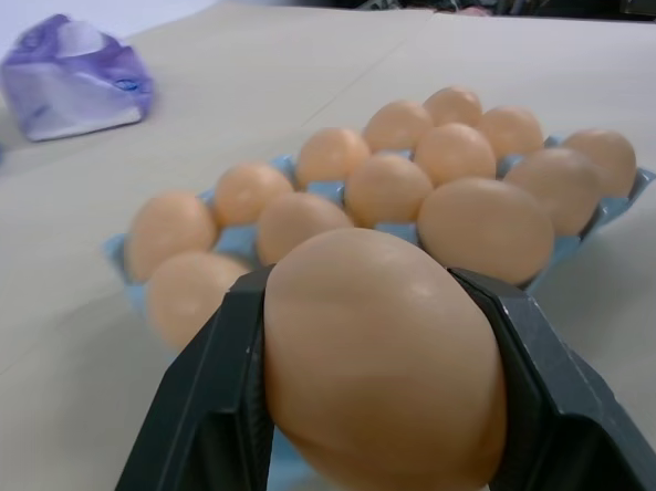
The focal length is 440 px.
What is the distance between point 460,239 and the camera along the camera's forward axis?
151mm

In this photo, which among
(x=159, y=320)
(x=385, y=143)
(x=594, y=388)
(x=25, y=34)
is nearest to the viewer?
(x=594, y=388)

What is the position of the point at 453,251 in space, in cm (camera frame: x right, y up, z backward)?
(4.4, -0.2, -15.2)

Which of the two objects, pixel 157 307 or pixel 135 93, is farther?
pixel 135 93

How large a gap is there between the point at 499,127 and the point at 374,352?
0.610 ft

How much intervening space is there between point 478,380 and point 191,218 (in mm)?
138

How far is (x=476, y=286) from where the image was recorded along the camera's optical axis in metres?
0.081

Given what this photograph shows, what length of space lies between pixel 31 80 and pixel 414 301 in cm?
37.3

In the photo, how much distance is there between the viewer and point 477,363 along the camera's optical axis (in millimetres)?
65

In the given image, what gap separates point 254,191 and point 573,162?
13.2 centimetres

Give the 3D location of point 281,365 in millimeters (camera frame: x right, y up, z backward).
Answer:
(-7, -19, -70)

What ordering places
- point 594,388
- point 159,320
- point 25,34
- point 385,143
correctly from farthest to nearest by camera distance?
1. point 25,34
2. point 385,143
3. point 159,320
4. point 594,388

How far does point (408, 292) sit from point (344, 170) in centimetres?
13.5

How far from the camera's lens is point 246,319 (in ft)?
0.238

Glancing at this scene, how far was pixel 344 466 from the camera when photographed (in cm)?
6.6

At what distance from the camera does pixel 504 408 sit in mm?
66

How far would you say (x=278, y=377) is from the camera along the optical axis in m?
0.070

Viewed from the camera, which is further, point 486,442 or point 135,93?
point 135,93

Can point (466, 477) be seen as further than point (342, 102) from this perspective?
No

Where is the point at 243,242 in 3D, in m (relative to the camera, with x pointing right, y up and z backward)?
(-0.032, 0.001, -0.168)

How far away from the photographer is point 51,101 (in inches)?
13.44

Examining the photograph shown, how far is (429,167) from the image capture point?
0.200 metres
